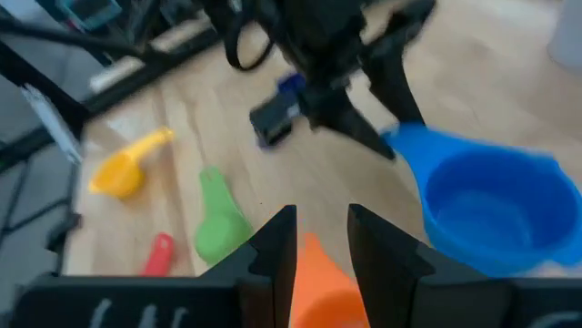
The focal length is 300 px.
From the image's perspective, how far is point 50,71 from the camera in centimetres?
325.8

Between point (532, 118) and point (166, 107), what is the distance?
51.5 cm

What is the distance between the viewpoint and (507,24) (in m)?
0.354

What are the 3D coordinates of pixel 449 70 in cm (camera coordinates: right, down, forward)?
(18.6, -11.1, 34.5)

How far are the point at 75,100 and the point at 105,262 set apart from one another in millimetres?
375

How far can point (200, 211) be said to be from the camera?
1.161 feet

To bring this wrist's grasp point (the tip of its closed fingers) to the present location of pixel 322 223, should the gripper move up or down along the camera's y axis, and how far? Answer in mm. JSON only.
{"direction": "down", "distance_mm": 40}

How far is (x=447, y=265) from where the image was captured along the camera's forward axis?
62 millimetres

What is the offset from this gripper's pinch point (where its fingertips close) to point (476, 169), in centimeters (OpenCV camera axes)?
(11.6, -1.5, 9.2)

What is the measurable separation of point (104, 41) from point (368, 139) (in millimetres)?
527

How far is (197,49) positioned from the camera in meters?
0.584

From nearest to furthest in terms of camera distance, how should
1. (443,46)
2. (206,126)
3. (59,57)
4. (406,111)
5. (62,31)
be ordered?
(406,111) < (443,46) < (206,126) < (62,31) < (59,57)

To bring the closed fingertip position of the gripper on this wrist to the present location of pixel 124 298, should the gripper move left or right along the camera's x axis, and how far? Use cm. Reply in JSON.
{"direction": "left", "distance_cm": 3.1}

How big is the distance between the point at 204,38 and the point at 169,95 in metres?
0.139

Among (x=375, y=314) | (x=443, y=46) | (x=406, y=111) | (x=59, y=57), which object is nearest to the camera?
(x=375, y=314)

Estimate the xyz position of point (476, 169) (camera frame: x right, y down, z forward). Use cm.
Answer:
(12.7, 0.4, 20.2)

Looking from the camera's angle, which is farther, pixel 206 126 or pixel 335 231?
pixel 206 126

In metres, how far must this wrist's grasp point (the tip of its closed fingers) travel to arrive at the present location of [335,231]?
0.180

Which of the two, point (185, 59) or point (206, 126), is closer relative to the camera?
point (206, 126)

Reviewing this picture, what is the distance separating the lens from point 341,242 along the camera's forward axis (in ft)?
0.895

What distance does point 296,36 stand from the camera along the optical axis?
9.20 inches

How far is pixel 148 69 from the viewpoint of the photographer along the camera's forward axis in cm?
59.4

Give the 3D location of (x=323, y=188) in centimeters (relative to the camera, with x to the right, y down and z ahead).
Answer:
(3.3, 2.5, 31.4)

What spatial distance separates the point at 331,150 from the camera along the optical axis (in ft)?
1.111

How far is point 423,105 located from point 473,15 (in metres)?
0.166

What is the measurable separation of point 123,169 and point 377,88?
356 mm

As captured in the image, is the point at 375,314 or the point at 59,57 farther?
the point at 59,57
